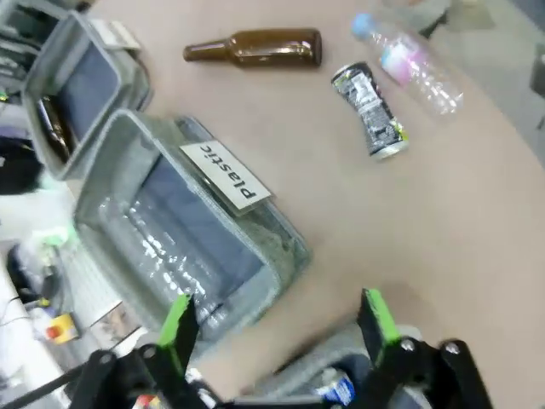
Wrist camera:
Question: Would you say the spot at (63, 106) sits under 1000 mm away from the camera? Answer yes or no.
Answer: yes

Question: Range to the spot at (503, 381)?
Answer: 312 mm

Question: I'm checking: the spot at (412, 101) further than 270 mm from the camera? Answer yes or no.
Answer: yes

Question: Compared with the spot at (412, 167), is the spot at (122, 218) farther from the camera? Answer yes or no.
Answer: yes

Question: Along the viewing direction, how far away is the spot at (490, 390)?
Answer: 318 mm

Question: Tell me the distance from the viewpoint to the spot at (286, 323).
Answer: 404 mm

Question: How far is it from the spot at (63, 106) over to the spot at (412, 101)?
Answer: 655 mm

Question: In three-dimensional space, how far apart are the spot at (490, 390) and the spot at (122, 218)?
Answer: 644 mm

